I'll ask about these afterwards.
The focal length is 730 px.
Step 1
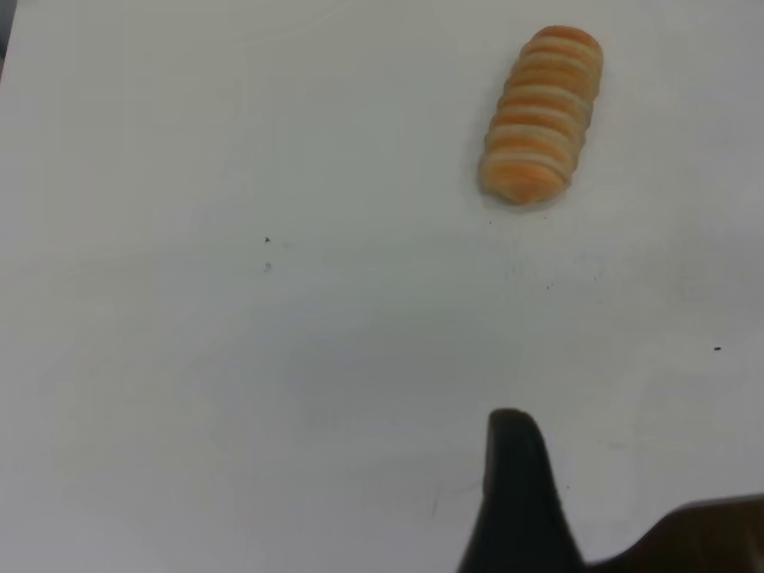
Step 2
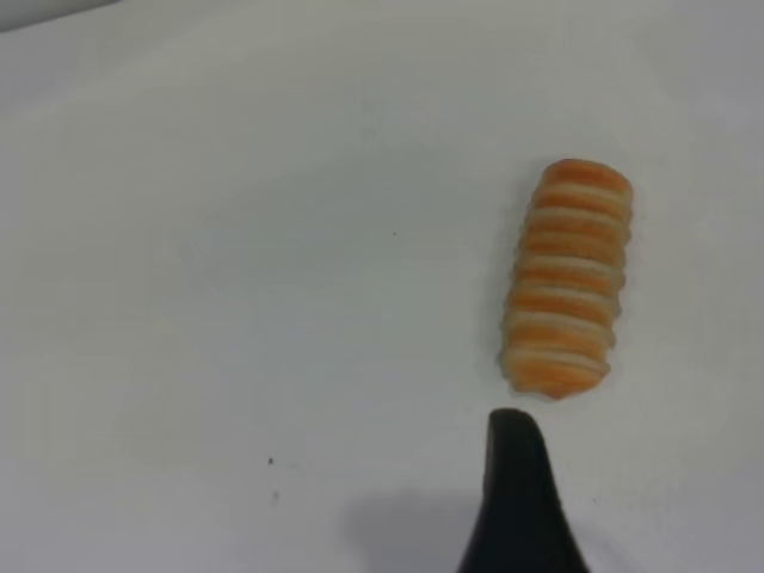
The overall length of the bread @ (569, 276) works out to 147 millimetres.
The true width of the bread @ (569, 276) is 65 millimetres.
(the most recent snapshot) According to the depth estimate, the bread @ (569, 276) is 424 millimetres from the camera.
